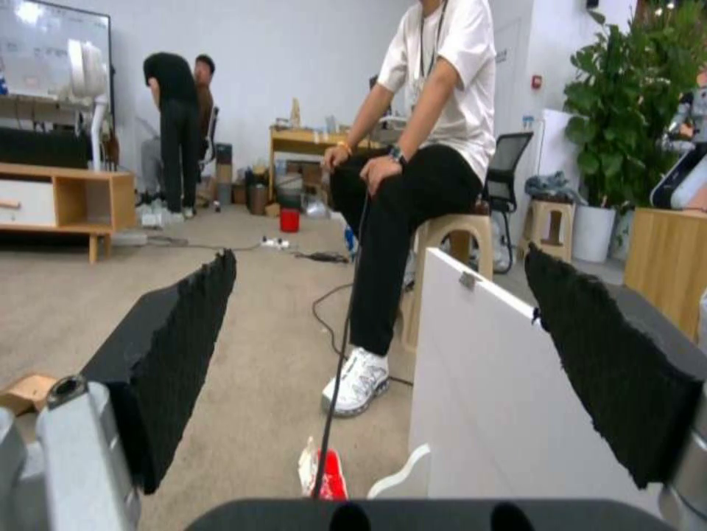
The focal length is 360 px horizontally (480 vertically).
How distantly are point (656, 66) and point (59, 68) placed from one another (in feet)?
20.720

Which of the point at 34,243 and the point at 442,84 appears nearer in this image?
the point at 442,84

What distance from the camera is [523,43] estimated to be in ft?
11.939

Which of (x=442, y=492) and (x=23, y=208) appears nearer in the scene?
(x=442, y=492)

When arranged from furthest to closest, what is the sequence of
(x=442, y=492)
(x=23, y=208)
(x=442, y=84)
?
(x=23, y=208) > (x=442, y=84) > (x=442, y=492)

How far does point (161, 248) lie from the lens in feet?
8.021

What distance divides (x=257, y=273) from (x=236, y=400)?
3.707 ft

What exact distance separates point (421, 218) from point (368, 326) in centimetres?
34.2

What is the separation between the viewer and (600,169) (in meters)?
3.271

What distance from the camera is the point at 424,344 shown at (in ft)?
2.590

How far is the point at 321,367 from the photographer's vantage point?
1259 mm

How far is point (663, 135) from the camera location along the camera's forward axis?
11.063 feet

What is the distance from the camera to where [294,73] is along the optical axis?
4612 millimetres

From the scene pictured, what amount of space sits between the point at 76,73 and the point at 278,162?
226.9 centimetres

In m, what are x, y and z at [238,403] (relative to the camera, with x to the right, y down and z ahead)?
(-0.341, 0.306, 1.047)

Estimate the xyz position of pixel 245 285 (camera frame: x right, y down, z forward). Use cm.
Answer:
(-59.6, 8.3, 195.6)

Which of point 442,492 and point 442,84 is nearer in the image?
point 442,492

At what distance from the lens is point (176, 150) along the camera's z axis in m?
3.207

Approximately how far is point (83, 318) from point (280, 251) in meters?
1.359

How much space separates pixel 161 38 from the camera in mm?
4271

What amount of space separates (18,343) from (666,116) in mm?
4743

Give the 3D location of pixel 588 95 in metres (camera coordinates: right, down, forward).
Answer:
(2.149, -1.168, 3.275)

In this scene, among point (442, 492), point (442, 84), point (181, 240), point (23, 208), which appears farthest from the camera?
point (181, 240)
